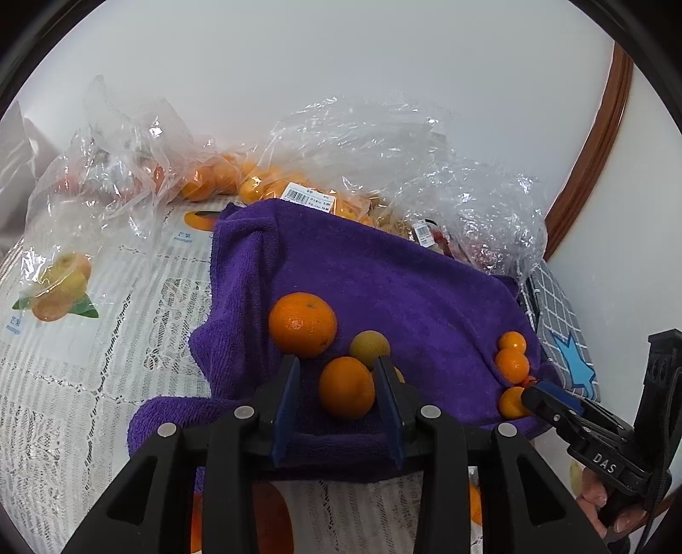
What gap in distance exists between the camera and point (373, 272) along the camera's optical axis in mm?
265

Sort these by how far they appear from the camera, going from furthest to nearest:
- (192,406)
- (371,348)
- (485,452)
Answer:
(371,348), (192,406), (485,452)

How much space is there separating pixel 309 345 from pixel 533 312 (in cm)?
37.1

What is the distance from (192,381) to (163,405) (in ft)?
0.141

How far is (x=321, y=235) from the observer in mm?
245

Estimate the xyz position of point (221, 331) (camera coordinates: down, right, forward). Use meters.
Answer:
(0.017, -0.055, 0.116)

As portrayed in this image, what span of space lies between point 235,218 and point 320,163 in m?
0.164

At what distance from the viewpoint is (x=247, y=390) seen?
110 millimetres

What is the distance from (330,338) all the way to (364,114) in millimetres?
286

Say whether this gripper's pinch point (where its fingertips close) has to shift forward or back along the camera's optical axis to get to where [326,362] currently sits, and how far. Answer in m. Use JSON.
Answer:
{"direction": "forward", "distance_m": 0.035}

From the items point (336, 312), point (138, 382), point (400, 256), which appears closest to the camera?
point (138, 382)

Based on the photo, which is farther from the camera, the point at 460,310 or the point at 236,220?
the point at 460,310

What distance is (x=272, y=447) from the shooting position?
6.7 cm

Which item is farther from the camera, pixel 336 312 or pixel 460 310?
pixel 460 310

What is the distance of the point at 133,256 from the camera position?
0.161m

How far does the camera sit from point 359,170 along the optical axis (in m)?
0.316

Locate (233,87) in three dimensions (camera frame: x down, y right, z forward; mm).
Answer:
(-277, -137, 247)

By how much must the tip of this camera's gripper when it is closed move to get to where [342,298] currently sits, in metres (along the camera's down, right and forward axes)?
(-0.032, 0.005, 0.086)

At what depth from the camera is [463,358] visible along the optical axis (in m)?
0.223

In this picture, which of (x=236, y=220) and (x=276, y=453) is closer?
(x=276, y=453)

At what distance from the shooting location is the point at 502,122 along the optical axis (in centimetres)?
34.1

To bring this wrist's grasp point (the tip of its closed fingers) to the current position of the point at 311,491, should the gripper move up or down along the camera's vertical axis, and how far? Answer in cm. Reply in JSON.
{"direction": "down", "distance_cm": 6.6}

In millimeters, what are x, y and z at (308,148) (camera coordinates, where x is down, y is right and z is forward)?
(-182, -35, 287)

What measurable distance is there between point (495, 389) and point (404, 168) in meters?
0.303

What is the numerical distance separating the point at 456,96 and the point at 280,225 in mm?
370

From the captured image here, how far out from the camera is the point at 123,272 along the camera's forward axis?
0.147m

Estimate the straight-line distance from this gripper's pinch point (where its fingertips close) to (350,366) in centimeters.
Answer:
1.1
